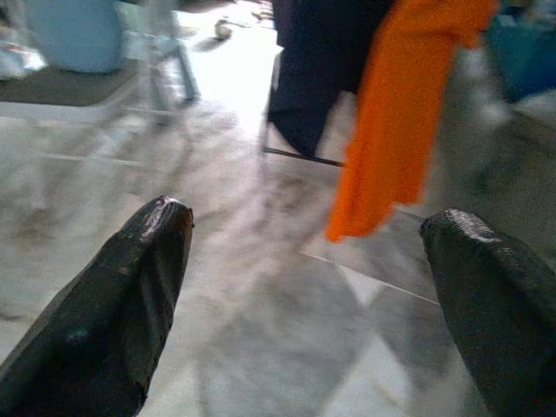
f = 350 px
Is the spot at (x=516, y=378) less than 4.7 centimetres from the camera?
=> Nope
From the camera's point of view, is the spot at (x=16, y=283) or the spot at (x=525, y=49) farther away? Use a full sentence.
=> Of the spot at (x=525, y=49) and the spot at (x=16, y=283), the one sitting further away is the spot at (x=16, y=283).
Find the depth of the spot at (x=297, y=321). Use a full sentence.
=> The distance from the camera to the spot at (x=297, y=321) is 88.6 centimetres.
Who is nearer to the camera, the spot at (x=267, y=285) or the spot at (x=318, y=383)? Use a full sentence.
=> The spot at (x=267, y=285) and the spot at (x=318, y=383) differ in depth, and the closer of them is the spot at (x=318, y=383).
